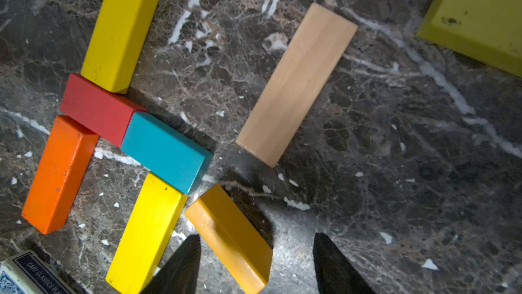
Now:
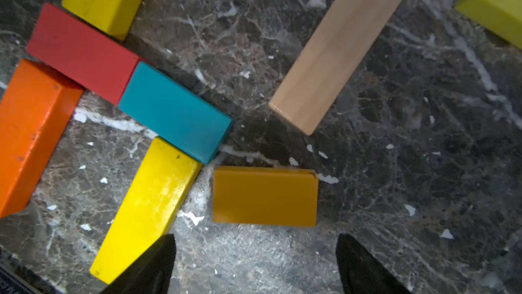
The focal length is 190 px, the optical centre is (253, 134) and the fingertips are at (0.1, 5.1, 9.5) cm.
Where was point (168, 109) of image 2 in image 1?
[156, 150]
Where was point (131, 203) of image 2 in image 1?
[133, 226]
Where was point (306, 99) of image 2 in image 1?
[267, 136]
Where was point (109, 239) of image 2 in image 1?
[118, 254]
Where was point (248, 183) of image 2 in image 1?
[222, 211]
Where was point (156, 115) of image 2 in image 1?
[148, 155]
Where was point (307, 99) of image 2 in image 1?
[268, 135]
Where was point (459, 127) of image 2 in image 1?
[434, 153]
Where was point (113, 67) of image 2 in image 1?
[115, 118]
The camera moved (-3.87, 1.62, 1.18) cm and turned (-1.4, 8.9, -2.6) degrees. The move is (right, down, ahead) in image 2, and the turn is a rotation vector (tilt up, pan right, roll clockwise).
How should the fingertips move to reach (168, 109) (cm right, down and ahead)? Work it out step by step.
In image 1: (156, 150)
Lens distortion: small
Corrected for the turn = (156, 150) rotated by (1.4, -8.9, 2.6) degrees = (115, 141)
Shift in x = 115 - 168 = -53 px
Pixels from centre = 115 - 253 = -138 px
Depth = (focal length * move right - pixels from centre * move ahead) / shift = (190 * (-3.87) - (-138) * 1.18) / (-53) = (-735.3 - (-162.84)) / (-53) = -572.46 / (-53) = 10.8 cm
Right of the camera = (x - centre x) * depth / focal length = (168 - 253) * 10.8 / 190 = -4.8 cm
Down from the camera = (y - centre y) * depth / focal length = (109 - 134) * 10.8 / 190 = -1.4 cm
Offset = (right, down, depth) - fingertips = (-4.8, -1.4, 10.8) - (0.1, 5.1, 9.5) = (-4.9, -6.5, 1.3) cm
Between the fingers? no
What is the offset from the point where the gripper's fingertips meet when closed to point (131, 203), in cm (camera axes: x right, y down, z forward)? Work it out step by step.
In image 1: (133, 226)
Lens distortion: small
Corrected for the turn = (133, 226) rotated by (1.4, -8.9, 2.6) degrees = (84, 224)
Shift in x = 84 - 131 = -47 px
Pixels from centre = 84 - 253 = -169 px
Depth = (focal length * move right - pixels from centre * move ahead) / shift = (190 * (-3.87) - (-169) * 1.18) / (-47) = (-735.3 - (-199.42)) / (-47) = -535.88 / (-47) = 11.4 cm
Right of the camera ≈ -7.3 cm
Down from the camera ≈ 3.9 cm
Offset = (right, down, depth) - fingertips = (-7.3, 3.9, 11.4) - (0.1, 5.1, 9.5) = (-7.4, -1.2, 1.9) cm
Between the fingers? no
